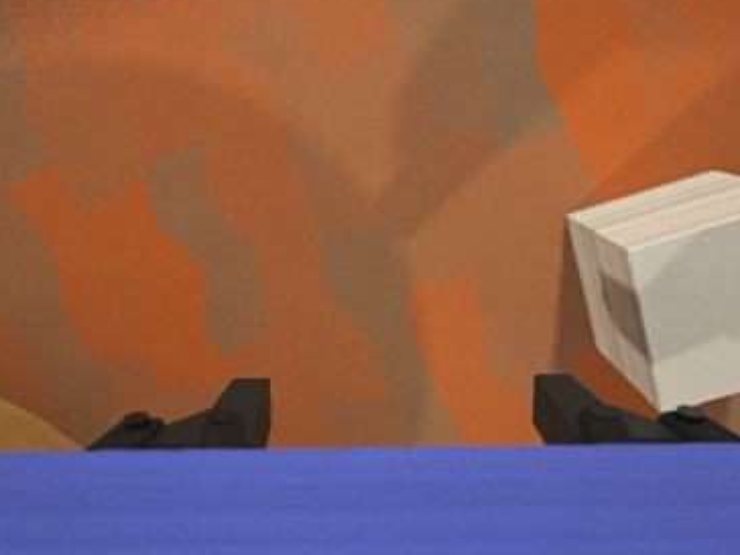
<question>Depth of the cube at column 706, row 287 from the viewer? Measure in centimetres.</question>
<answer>13.7</answer>
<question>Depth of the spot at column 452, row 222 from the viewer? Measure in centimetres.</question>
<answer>17.0</answer>
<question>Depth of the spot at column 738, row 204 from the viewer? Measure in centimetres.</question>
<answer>14.0</answer>
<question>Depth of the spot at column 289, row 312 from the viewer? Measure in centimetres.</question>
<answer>17.4</answer>
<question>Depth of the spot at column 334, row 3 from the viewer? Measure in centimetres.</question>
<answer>15.4</answer>
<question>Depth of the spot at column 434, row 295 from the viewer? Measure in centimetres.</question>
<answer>17.5</answer>
